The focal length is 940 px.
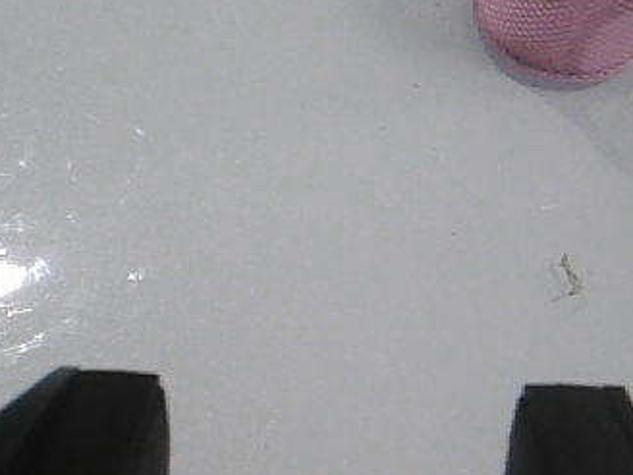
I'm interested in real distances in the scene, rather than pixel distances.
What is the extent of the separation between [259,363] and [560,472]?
0.821 ft

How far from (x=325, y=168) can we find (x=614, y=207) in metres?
0.117

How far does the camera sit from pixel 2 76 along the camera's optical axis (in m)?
0.403

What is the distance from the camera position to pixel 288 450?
0.326m

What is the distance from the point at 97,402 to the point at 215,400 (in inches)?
9.06

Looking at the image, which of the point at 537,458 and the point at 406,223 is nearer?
the point at 537,458

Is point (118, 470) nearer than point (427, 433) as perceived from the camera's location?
Yes

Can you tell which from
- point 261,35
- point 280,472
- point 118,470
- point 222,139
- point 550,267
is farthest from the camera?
point 261,35

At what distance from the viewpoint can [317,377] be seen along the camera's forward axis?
339 mm

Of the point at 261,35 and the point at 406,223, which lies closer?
the point at 406,223

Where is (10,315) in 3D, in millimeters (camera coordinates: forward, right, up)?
(349, -111, -28)

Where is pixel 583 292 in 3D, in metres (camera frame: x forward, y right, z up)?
(0.357, 0.101, -0.021)

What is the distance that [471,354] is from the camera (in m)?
0.344

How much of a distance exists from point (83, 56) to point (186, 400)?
16.3cm

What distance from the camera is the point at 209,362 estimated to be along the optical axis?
0.341 meters

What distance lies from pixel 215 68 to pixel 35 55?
0.077 metres

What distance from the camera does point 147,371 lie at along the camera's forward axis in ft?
1.115

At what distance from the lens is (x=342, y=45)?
0.415m

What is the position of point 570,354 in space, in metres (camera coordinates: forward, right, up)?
(0.345, 0.093, -0.043)

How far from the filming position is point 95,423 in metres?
0.104

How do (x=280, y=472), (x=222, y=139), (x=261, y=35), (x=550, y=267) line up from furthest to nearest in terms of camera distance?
1. (x=261, y=35)
2. (x=222, y=139)
3. (x=550, y=267)
4. (x=280, y=472)

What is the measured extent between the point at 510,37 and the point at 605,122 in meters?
0.054

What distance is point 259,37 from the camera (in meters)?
0.416
